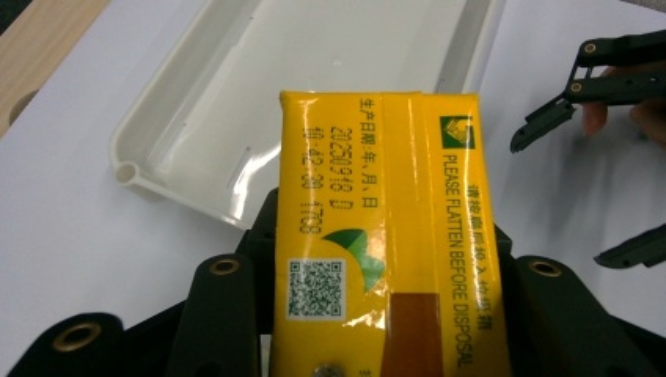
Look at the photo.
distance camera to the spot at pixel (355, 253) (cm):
6.6
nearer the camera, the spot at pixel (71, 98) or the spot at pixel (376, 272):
spot at pixel (376, 272)
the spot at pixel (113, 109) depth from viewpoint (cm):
27.3
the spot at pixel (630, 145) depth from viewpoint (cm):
26.7
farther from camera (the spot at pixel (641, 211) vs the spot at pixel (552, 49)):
spot at pixel (552, 49)
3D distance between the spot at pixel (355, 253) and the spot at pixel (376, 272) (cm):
0.5
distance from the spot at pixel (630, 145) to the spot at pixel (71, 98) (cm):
45.2
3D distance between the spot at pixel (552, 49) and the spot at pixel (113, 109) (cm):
37.4
